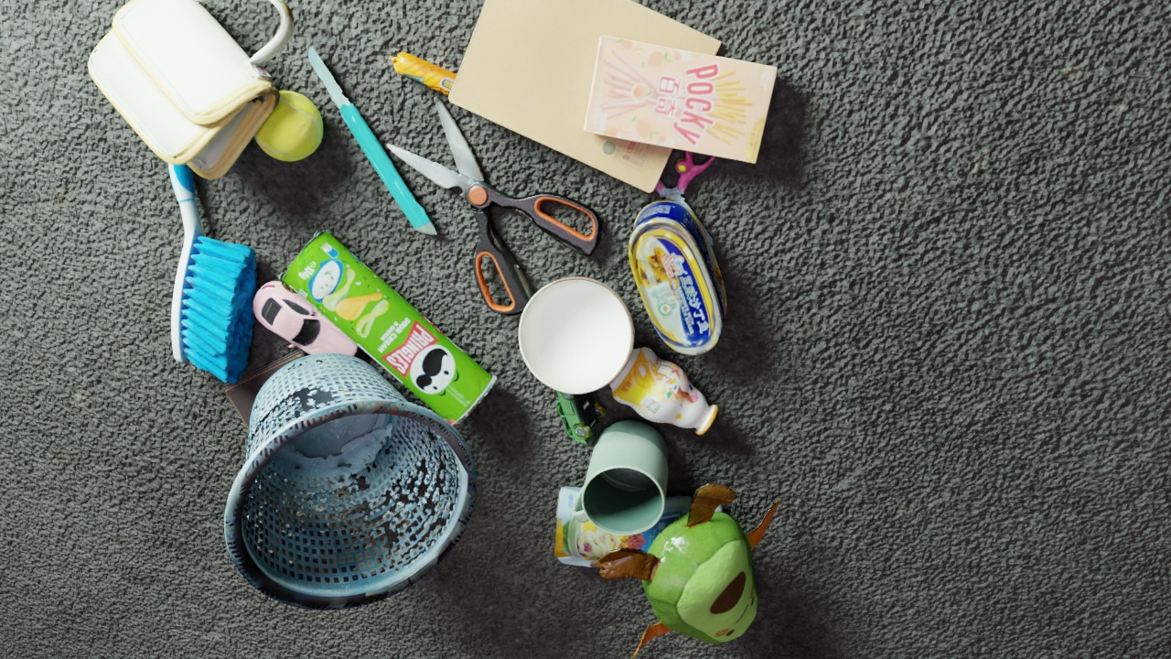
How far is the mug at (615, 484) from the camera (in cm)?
87.7
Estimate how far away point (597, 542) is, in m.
0.925
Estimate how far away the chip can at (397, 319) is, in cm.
86.8
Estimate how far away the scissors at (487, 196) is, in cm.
82.8
